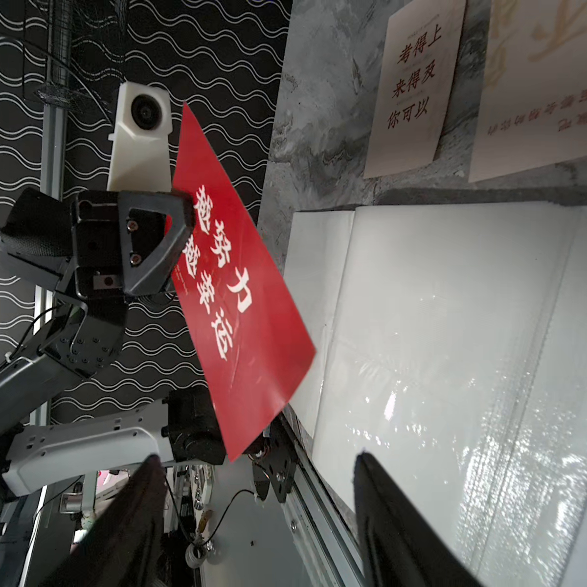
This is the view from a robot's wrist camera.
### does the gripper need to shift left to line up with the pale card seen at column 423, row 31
no

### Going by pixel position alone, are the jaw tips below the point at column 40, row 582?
no

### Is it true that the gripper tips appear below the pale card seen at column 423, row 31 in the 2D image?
yes

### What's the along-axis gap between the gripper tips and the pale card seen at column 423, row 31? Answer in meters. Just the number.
0.276

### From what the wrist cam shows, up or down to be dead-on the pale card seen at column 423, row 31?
up

